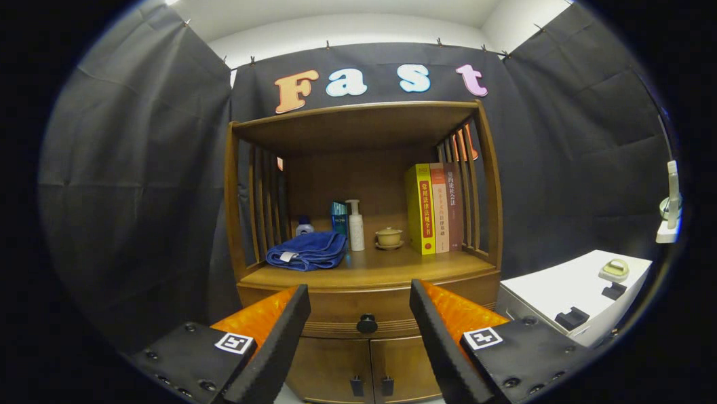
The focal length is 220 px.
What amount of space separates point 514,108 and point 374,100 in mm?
1024

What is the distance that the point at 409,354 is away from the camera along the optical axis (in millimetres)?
393

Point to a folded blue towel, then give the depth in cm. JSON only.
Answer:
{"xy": [307, 250], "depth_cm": 56.0}

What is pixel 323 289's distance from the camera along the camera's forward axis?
1.400 feet

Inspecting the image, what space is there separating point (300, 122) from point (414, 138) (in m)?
0.39

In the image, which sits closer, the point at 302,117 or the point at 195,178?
the point at 302,117

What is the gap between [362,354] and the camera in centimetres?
40.1

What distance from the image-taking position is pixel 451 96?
1197mm

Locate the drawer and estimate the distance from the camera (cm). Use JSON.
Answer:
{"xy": [360, 307], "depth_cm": 41.2}

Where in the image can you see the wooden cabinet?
(363,364)

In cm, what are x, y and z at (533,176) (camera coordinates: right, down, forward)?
(115.0, -18.6, 111.8)

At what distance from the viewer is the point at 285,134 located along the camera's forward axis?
0.56 metres

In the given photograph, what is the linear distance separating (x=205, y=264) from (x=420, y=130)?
1.14m

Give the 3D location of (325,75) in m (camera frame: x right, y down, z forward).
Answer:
(-0.220, -0.951, 1.231)

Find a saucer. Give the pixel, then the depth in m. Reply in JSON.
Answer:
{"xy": [390, 247], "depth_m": 0.725}

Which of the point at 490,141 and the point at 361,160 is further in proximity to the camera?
the point at 361,160

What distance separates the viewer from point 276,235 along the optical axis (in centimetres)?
70.2

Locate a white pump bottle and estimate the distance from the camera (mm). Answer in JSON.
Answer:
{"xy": [356, 225], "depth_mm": 765}

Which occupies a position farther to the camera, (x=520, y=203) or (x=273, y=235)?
(x=520, y=203)

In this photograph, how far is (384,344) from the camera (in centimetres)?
39.8

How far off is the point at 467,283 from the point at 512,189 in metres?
1.05

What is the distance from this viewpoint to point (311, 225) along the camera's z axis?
78.9cm
